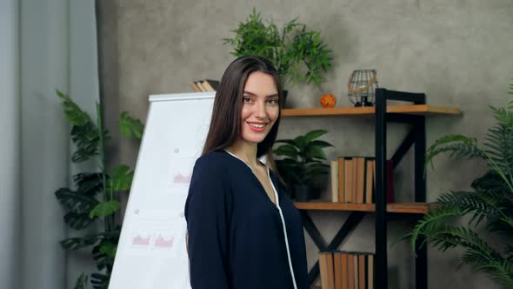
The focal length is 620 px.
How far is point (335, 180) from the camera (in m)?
3.307
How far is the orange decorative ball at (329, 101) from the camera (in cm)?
337.9
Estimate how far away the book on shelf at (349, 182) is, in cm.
324.8
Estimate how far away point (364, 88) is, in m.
3.330
